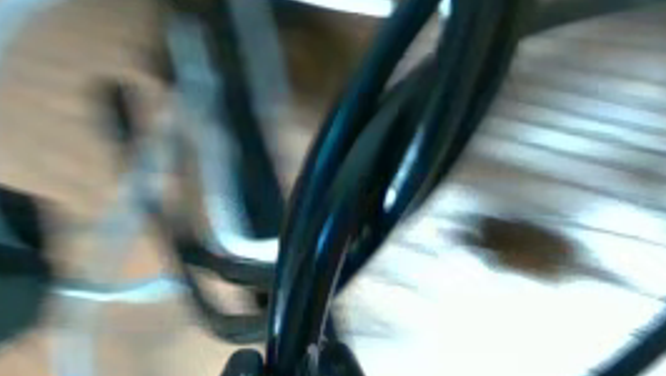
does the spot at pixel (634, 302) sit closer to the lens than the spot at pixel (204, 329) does yes
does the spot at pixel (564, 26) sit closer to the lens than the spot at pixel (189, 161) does yes
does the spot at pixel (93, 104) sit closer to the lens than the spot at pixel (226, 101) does no
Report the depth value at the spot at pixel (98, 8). 21.0 cm
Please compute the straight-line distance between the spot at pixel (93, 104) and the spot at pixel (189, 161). 3.9 cm
